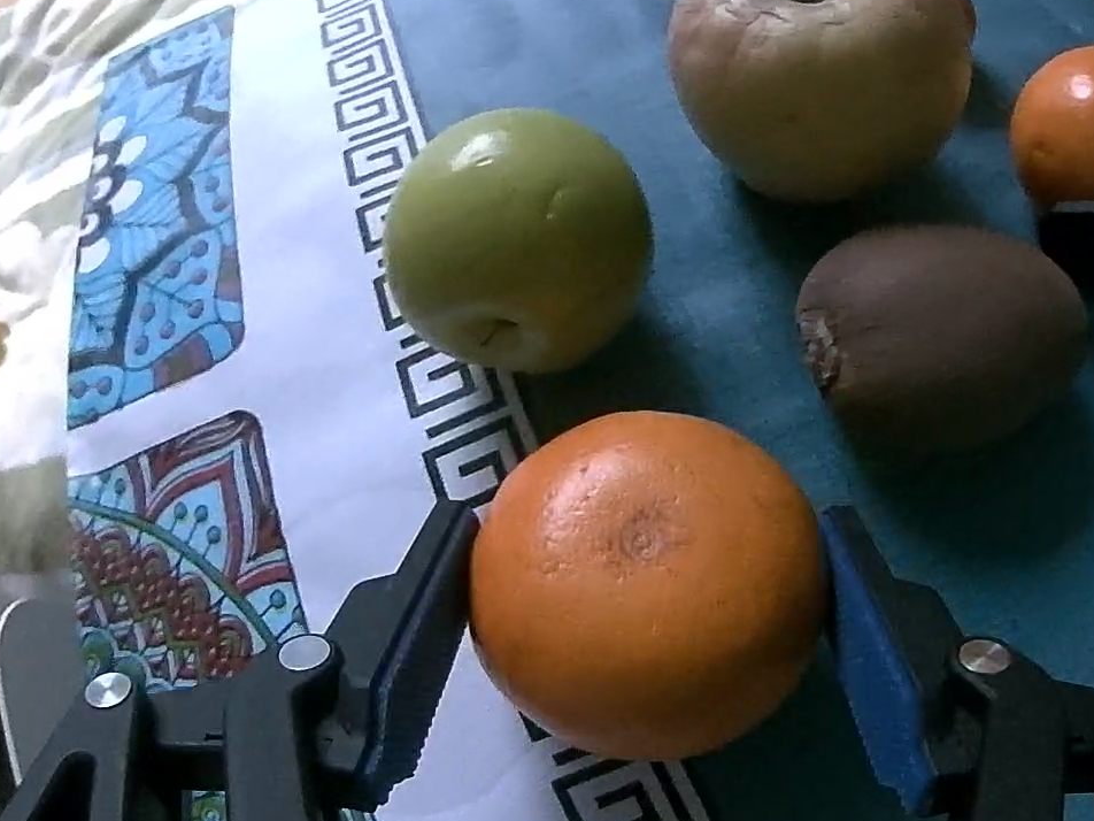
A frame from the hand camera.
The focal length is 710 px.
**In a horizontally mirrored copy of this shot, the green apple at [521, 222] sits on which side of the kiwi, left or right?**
right

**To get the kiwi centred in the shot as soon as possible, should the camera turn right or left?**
right

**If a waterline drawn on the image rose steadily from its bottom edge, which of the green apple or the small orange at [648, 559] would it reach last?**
the green apple

